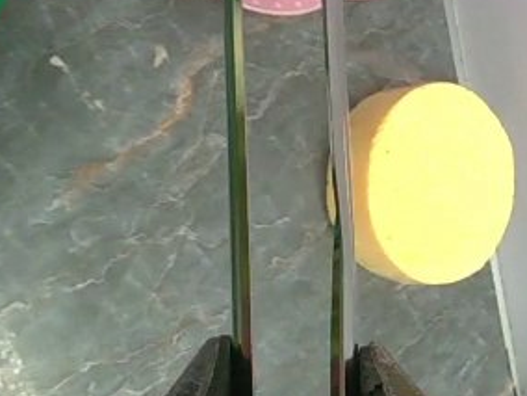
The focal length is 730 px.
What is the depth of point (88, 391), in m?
0.336
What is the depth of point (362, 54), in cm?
40.4
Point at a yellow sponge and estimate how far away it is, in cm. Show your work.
Location: (431, 149)
Edges: (429, 84), (437, 283)
Size in pixels = sqrt((437 - 429)^2 + (283 - 84)^2) = 199 px
Real size ≈ 10.5 cm
Distance from the camera = focal length * real size / size in pixels = 730 * 10.5 / 199 = 38.5 cm
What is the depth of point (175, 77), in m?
0.347
